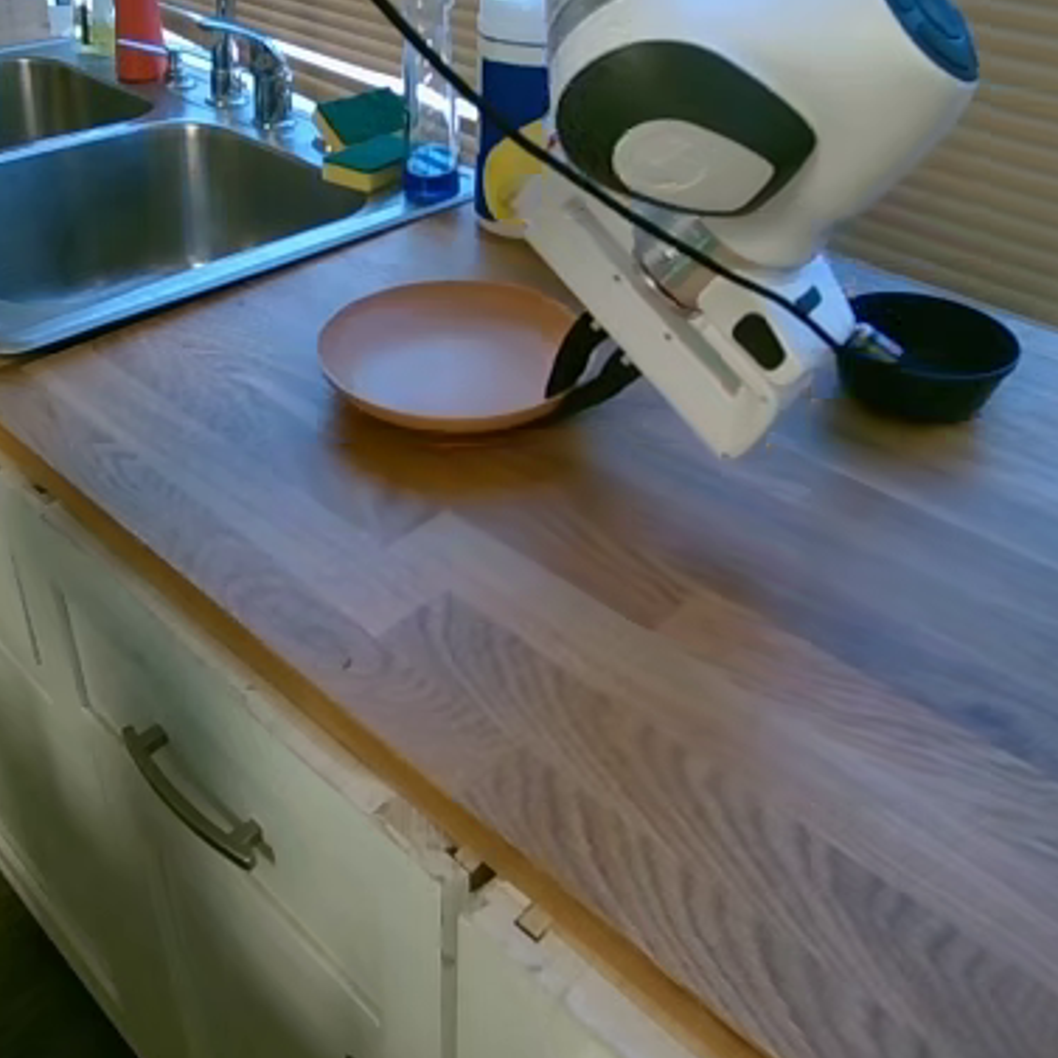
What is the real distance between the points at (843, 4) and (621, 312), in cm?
22.3
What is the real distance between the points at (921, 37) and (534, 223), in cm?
25.1
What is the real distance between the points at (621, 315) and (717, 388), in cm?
6.8
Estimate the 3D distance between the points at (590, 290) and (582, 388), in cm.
7.4
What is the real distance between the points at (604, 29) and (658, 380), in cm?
23.6
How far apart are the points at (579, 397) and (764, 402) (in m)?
0.14
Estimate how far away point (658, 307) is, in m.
0.61
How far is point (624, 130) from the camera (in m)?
0.45
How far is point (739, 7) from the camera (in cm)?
44.4
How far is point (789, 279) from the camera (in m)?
0.56
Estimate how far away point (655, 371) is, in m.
0.63
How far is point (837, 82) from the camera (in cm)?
45.3
